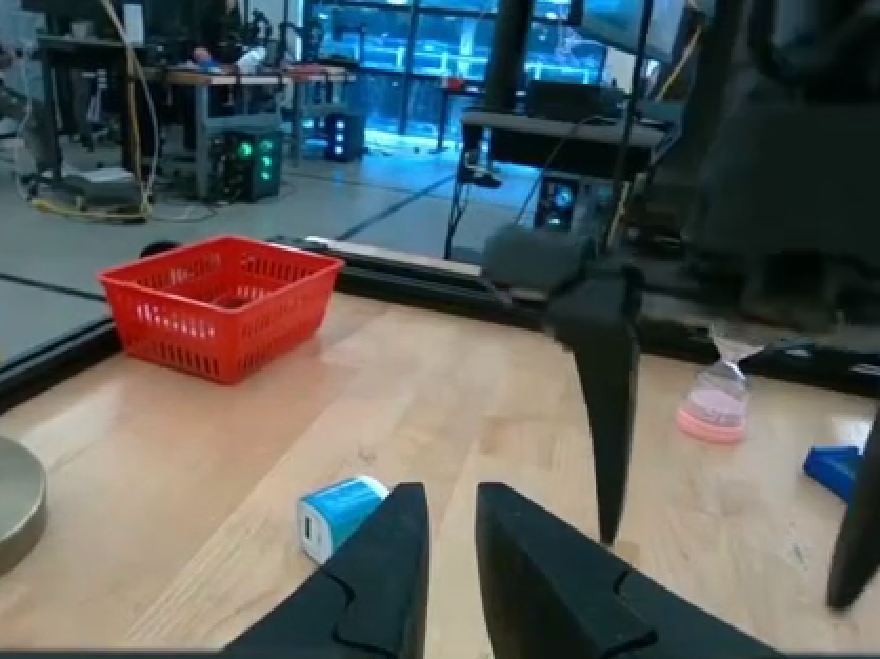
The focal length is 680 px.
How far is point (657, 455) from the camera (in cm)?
41.3
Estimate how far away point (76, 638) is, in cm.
24.5
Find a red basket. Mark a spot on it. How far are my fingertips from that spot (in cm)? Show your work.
Where the fingertips would meet: at (445, 505), depth ≈ 11.0 cm
Red basket: at (177, 312), depth ≈ 42.4 cm
Forward = object depth - fingertip depth = 42.4 - 11.0 = 31.4 cm
Right of the fingertips ≈ -13.7 cm
Down from the fingertips ≈ -6.5 cm
Distance = √(forward² + right² + down²) = √(31.4² + (-13.7)² + (-6.5)²) = 34.9 cm
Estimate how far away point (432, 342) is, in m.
0.54
